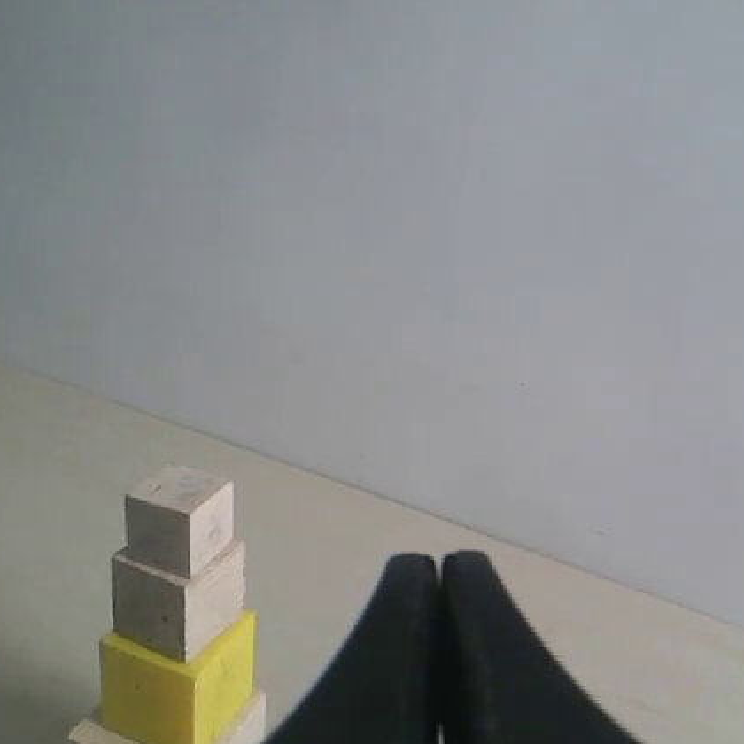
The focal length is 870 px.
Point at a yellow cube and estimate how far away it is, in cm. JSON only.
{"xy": [172, 705], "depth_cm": 47.1}
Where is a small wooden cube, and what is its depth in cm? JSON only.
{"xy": [179, 511], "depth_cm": 43.8}
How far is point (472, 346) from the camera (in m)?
0.805
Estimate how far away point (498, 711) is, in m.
0.078
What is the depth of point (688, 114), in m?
0.661
